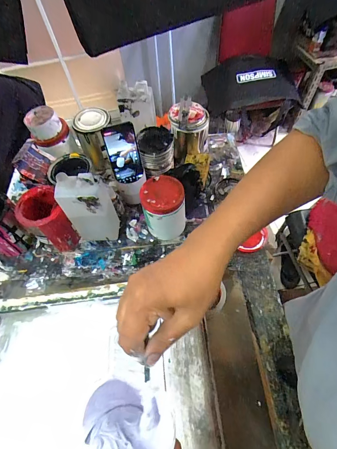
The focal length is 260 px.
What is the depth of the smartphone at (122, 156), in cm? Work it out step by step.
Edges: (116, 124), (131, 183)
True size across the line of sight ≈ 15.1 cm
Apparent size = √((131 - 116)² + (183 - 124)²) = 61 px
Distance = focal length × true size / apparent size = 260 × 15.1 / 61 = 64.4 cm
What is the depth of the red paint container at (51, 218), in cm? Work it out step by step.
Edges: (31, 188), (65, 252)
True size across the line of sight ≈ 18.2 cm
Apparent size = √((65 - 31)² + (252 - 188)²) = 72 px
Distance = focal length × true size / apparent size = 260 × 18.2 / 72 = 65.7 cm
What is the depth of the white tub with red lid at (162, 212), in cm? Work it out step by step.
Edges: (162, 175), (162, 240)
True size across the line of sight ≈ 16.4 cm
Apparent size = 240 - 175 = 65 px
Distance = focal length × true size / apparent size = 260 × 16.4 / 65 = 65.6 cm
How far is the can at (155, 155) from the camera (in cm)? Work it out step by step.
Edges: (155, 126), (155, 176)
True size across the line of sight ≈ 13.9 cm
Apparent size = 176 - 126 = 50 px
Distance = focal length × true size / apparent size = 260 × 13.9 / 50 = 72.3 cm
